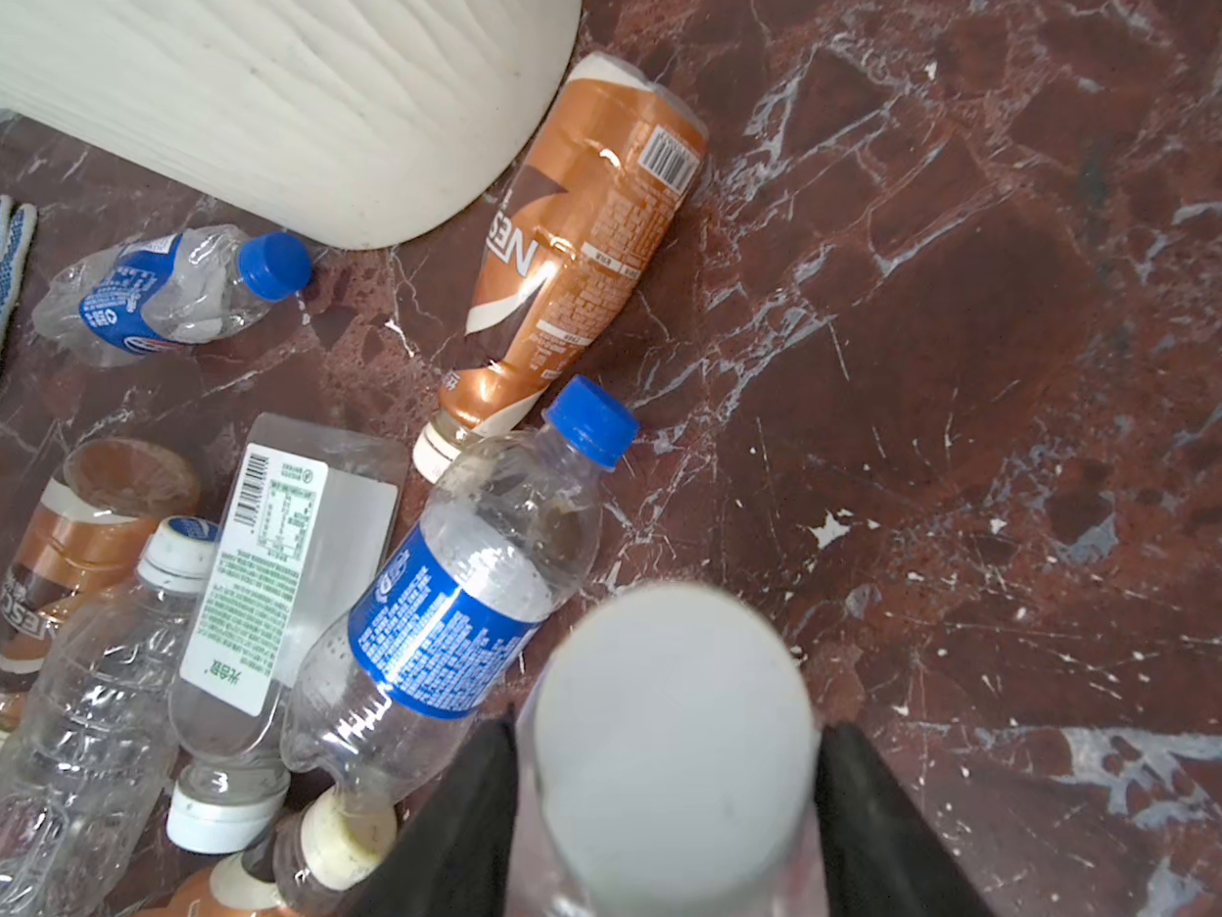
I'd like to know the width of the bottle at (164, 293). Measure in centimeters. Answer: About 6.1 centimeters across.
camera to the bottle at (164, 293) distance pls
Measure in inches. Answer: Depth: 13.7 inches.
